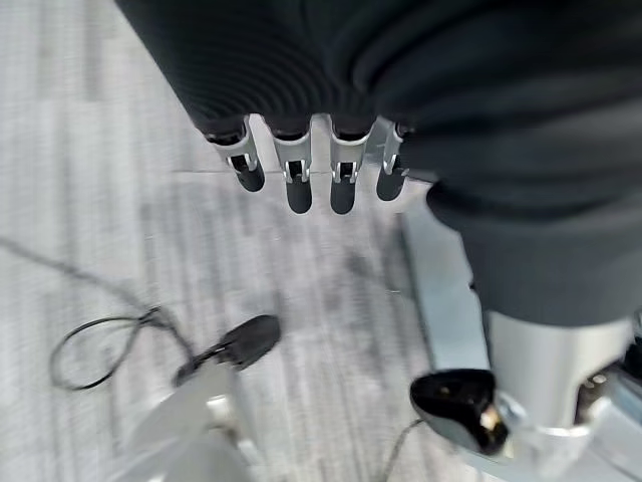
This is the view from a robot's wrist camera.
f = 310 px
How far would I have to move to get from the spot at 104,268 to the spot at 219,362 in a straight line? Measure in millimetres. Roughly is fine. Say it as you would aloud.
two hundred twenty-three millimetres
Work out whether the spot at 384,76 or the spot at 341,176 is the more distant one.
the spot at 341,176
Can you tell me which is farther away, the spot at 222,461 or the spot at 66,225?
the spot at 66,225
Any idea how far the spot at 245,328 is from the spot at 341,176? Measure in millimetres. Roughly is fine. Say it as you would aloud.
four hundred ten millimetres
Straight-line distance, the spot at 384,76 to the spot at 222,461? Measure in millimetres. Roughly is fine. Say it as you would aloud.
three hundred twenty-seven millimetres
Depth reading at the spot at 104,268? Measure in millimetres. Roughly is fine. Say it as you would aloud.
four hundred seventy-five millimetres
